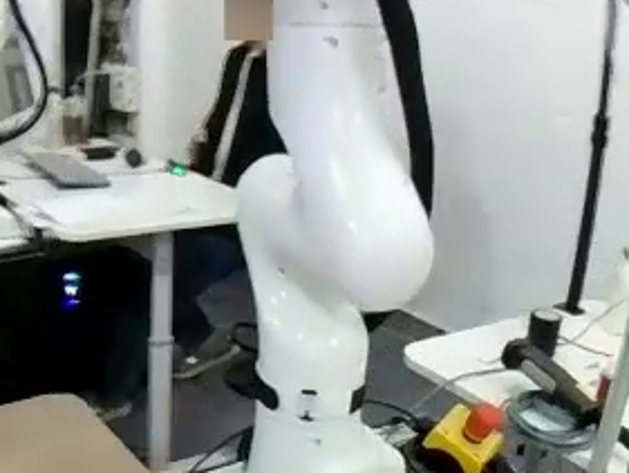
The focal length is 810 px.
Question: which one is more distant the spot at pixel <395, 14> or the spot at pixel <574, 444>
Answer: the spot at pixel <574, 444>

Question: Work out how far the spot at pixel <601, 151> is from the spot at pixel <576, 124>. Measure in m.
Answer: approx. 1.35 m

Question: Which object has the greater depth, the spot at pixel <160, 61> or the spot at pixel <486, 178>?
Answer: the spot at pixel <160, 61>

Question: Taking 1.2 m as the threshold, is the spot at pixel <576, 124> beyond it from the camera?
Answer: yes

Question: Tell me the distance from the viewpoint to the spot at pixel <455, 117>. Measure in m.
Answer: approx. 3.12 m

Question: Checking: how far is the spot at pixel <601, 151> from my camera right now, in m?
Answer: approx. 1.45 m

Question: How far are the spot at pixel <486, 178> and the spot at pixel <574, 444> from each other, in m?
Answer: approx. 2.13 m

